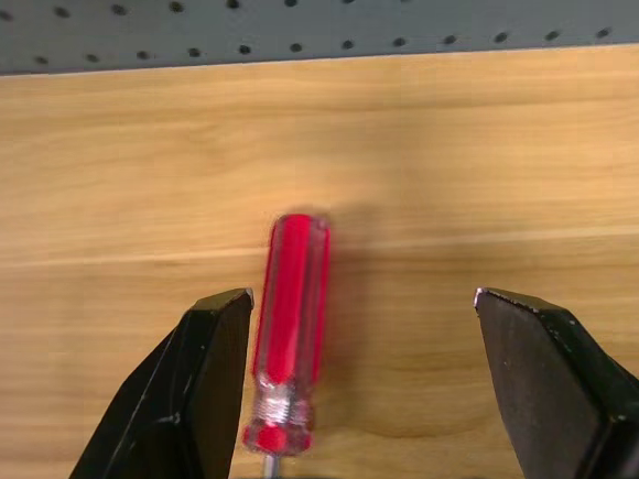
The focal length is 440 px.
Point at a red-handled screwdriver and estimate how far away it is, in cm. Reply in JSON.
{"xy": [288, 352], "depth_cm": 14.5}
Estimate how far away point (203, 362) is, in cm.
7.0
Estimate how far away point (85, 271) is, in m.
0.179
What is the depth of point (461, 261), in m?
0.167
